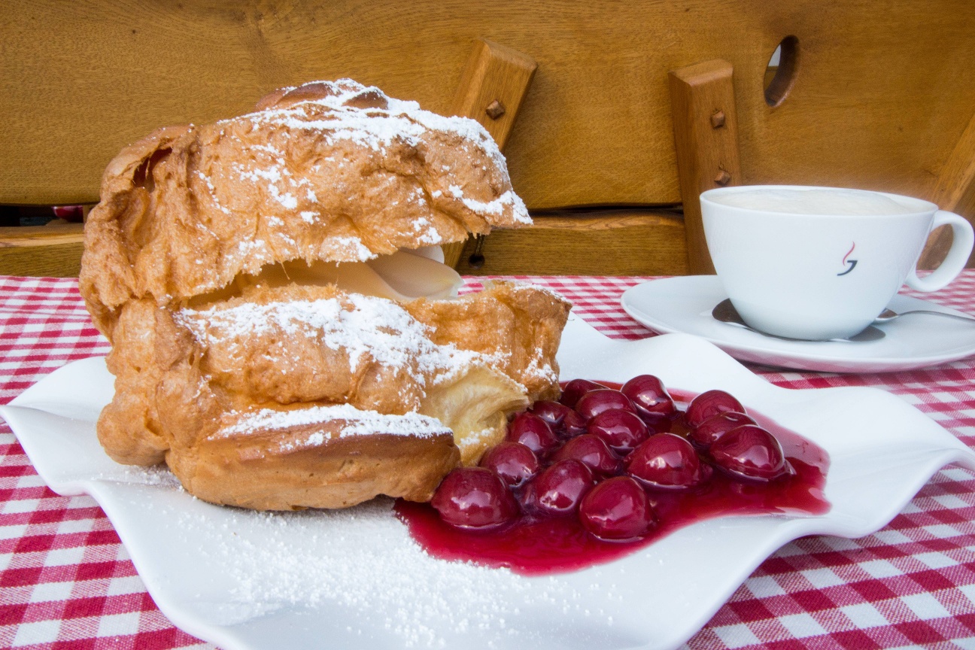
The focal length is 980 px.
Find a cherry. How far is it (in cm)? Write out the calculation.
Location: (474, 499)
Edges: (434, 493), (517, 505)
Apparent size = √((517 - 434)² + (505 - 493)²) = 84 px
Real size ≈ 2.0 cm
Depth = focal length · real size / apparent size = 980 · 2.0 / 84 = 23.3 cm
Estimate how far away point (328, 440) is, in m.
0.227
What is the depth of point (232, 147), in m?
0.251
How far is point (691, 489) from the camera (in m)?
0.249
